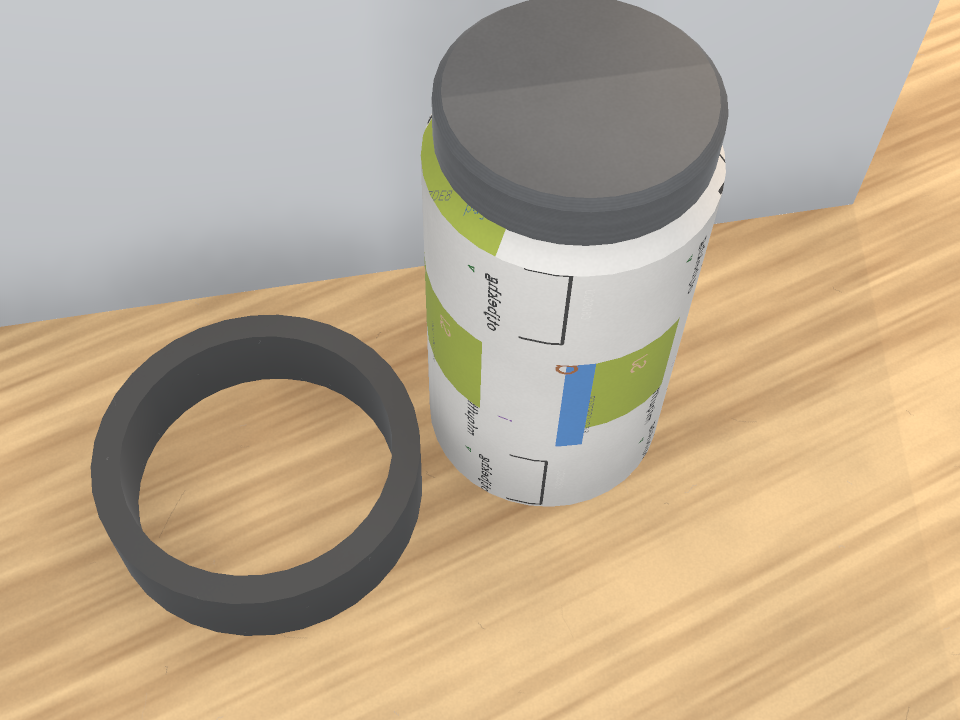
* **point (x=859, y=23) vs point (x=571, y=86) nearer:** point (x=571, y=86)
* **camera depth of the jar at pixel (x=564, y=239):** 25 cm
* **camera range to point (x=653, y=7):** 33 cm
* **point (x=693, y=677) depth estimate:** 33 cm
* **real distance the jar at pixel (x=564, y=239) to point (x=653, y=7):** 11 cm
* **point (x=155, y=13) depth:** 30 cm
